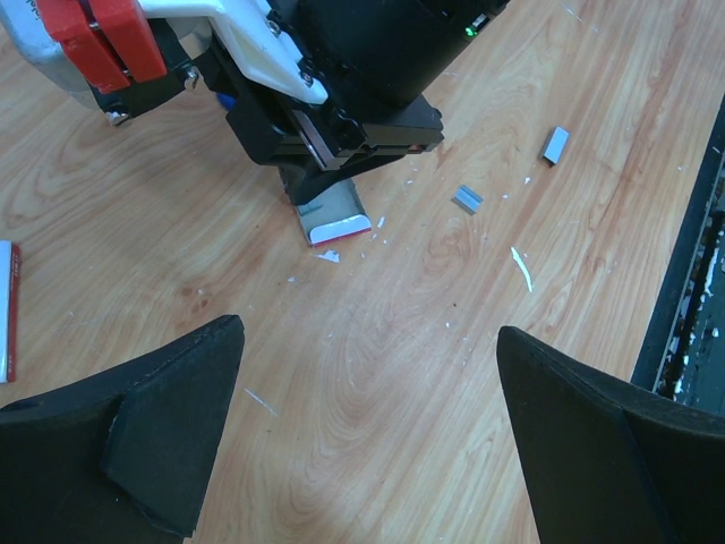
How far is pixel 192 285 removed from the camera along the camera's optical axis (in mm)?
246

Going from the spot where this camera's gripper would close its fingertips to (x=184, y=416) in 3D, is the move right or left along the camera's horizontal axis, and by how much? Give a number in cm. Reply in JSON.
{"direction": "left", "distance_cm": 4.4}

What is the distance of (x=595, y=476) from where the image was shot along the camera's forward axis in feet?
0.270

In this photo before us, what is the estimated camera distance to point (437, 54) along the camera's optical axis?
14.9cm

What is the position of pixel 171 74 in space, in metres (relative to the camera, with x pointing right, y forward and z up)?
(-0.047, 0.104, 0.048)

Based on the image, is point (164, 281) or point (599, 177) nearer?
point (164, 281)

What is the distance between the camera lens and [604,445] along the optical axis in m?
0.080

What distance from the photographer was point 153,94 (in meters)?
0.106

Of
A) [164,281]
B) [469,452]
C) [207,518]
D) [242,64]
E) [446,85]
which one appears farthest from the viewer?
[446,85]

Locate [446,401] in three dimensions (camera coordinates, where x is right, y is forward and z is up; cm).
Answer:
(4.7, 27.1, -7.7)

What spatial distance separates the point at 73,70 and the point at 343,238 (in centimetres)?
18.7

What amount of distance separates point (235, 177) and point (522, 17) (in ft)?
0.956

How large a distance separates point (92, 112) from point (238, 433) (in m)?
0.201

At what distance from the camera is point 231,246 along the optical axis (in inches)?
10.15

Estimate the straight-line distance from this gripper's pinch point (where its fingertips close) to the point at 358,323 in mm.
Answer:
119

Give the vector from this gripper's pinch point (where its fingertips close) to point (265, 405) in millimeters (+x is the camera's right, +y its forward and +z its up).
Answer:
(-56, 92, -52)

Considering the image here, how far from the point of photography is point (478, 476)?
264 millimetres

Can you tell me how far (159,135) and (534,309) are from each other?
26.6 cm

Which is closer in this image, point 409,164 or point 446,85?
point 409,164

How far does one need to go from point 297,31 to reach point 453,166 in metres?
0.193

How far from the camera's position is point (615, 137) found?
0.373 metres

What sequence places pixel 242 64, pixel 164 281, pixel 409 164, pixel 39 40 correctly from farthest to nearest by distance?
pixel 409 164, pixel 164 281, pixel 242 64, pixel 39 40

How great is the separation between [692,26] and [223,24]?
0.531 metres

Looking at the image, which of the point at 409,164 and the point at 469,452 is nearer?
the point at 469,452

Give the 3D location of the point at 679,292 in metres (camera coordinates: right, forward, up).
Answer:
(0.251, 0.354, -0.014)

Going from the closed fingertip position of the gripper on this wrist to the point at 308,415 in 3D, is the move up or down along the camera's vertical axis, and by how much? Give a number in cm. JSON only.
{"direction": "down", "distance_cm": 5.9}

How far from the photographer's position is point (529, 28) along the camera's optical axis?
378mm
